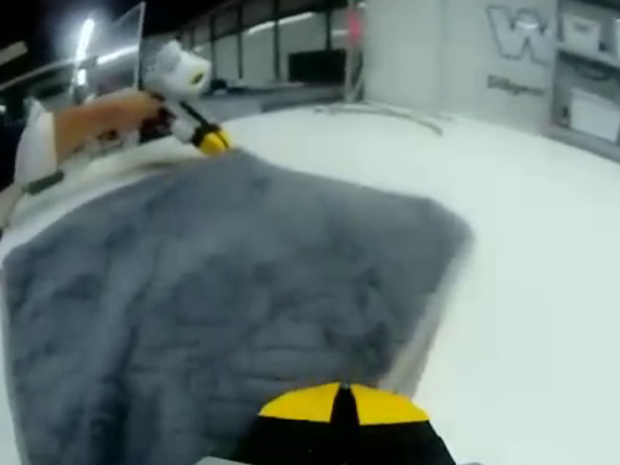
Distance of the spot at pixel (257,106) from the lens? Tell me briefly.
About 86.3 inches.
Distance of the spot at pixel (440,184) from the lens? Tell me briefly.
About 13.2 inches.
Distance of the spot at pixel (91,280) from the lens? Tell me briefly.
About 6.3 inches.
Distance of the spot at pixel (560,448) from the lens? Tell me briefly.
About 2.9 inches.
